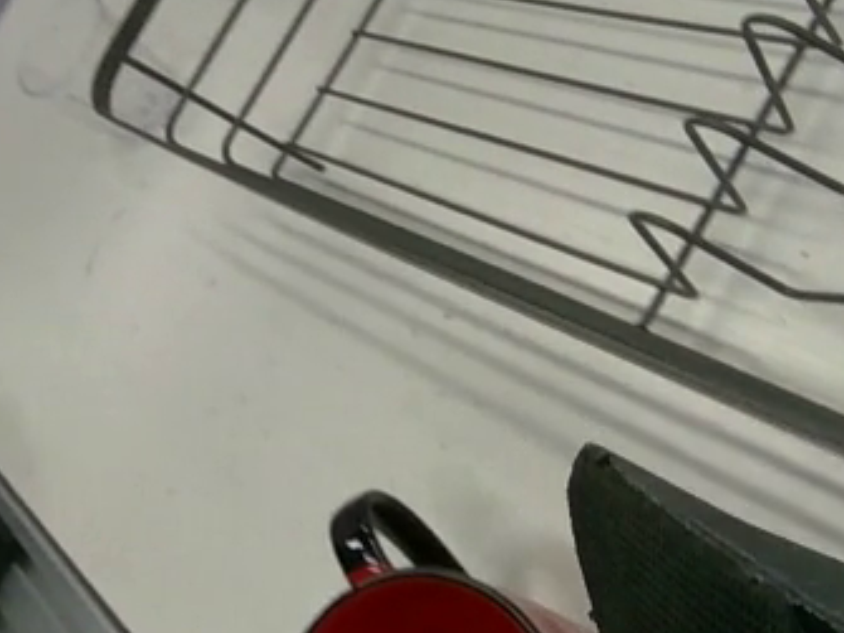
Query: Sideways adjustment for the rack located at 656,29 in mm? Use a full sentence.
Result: The side offset from the fingertips to the rack located at 656,29 works out to 143 millimetres to the right.
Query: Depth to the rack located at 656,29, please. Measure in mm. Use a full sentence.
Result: The distance from the camera to the rack located at 656,29 is 374 millimetres.
